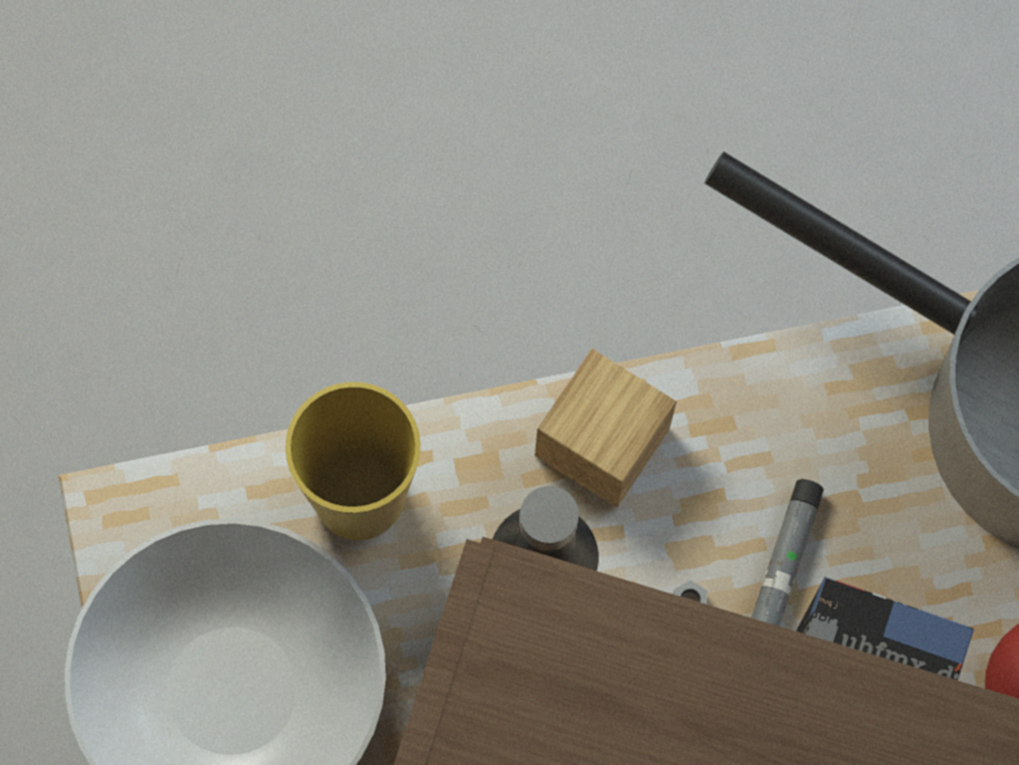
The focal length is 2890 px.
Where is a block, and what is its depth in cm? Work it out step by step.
Position in the image: (604, 427)
Edge pixels: (572, 478), (636, 376)
Apparent size = sqrt((636 - 572)^2 + (478 - 376)^2) = 120 px
Real size: about 7.5 cm
Distance from the camera = focal length * real size / apparent size = 2890 * 7.5 / 120 = 180.6 cm
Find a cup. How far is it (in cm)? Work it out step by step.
Position in the image: (354, 457)
Edge pixels: (324, 524), (375, 385)
Apparent size = sqrt((375 - 324)^2 + (524 - 385)^2) = 148 px
Real size: about 8.9 cm
Distance from the camera = focal length * real size / apparent size = 2890 * 8.9 / 148 = 173.8 cm
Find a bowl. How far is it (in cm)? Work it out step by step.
Position in the image: (225, 653)
Edge pixels: (69, 641), (381, 641)
Apparent size = 381 - 69 = 312 px
Real size: about 17.7 cm
Distance from the camera = focal length * real size / apparent size = 2890 * 17.7 / 312 = 164.0 cm
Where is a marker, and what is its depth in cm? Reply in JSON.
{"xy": [788, 552], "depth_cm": 169.7}
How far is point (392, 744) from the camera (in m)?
1.68
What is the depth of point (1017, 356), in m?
1.75
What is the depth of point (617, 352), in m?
2.39
